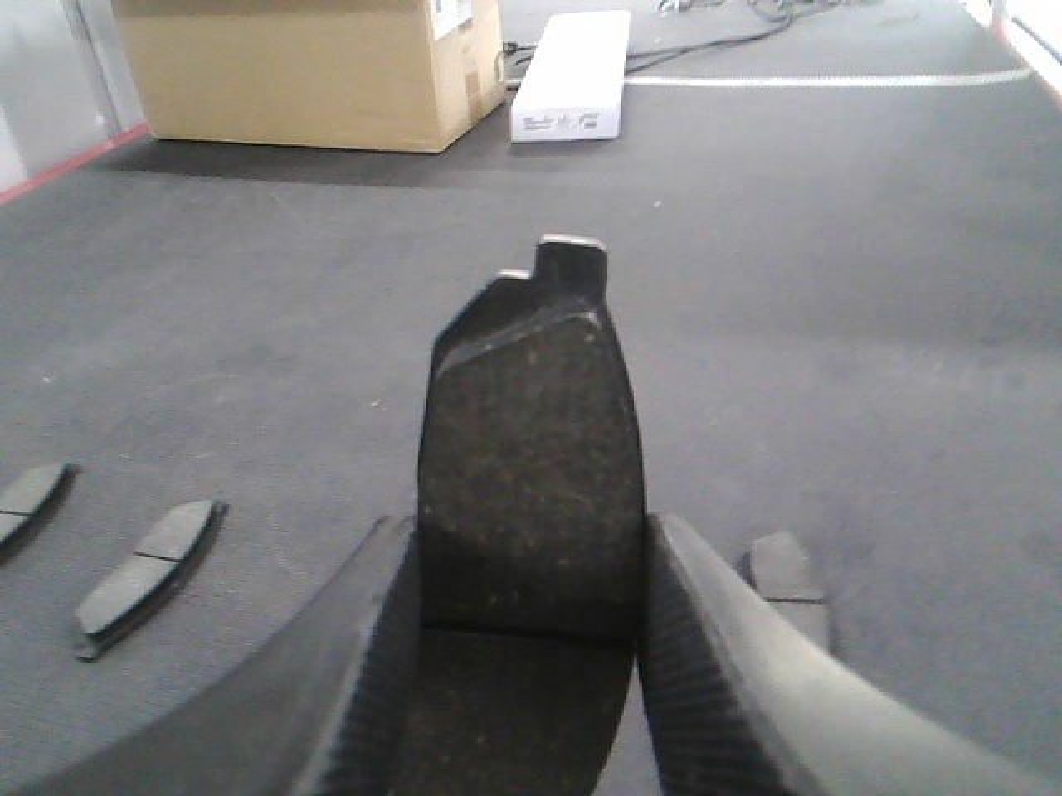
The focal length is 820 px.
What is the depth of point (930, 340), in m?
0.62
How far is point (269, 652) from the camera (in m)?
0.09
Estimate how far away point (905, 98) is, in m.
1.12
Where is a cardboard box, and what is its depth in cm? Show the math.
Location: (311, 73)
Endpoints: (135, 76), (501, 76)
Apparent size = 501 - 135 = 366 px
Physical size ≈ 50.7 cm
Distance = focal length * physical size / apparent size = 820 * 50.7 / 366 = 113.6 cm
